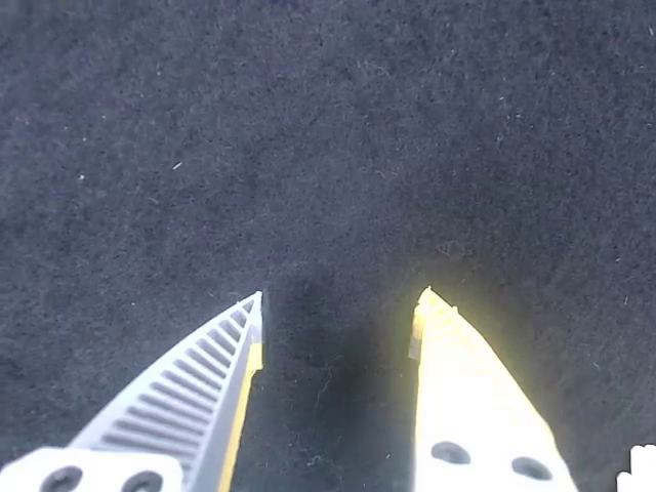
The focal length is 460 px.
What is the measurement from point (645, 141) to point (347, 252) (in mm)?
110

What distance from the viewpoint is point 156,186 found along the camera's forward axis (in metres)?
0.142

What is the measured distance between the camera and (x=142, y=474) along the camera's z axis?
2.92 inches

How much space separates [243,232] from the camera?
0.148 metres

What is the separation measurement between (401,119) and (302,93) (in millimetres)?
32

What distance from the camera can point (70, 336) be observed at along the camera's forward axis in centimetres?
14.5

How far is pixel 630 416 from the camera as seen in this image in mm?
178

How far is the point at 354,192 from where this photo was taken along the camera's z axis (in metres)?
0.150

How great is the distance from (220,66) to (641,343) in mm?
178

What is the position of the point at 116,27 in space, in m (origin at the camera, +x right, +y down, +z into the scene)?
(-0.057, -0.061, 0.134)

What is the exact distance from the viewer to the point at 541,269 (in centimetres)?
16.3

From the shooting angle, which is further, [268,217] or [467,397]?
[268,217]

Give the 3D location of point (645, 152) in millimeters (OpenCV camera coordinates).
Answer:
(114, -30, 162)

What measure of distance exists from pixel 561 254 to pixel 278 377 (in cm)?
10.7

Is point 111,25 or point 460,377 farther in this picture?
point 111,25

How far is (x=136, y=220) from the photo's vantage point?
143 millimetres

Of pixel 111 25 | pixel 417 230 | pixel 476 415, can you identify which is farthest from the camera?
pixel 417 230

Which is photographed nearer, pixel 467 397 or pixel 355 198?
pixel 467 397

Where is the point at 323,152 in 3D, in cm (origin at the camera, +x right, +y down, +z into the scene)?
(0.2, -2.8, 14.7)

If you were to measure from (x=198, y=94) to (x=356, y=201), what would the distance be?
0.191 ft

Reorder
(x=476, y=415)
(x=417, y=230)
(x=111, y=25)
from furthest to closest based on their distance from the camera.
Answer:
1. (x=417, y=230)
2. (x=111, y=25)
3. (x=476, y=415)

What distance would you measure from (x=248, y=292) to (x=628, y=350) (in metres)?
0.141

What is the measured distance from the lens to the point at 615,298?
0.169m
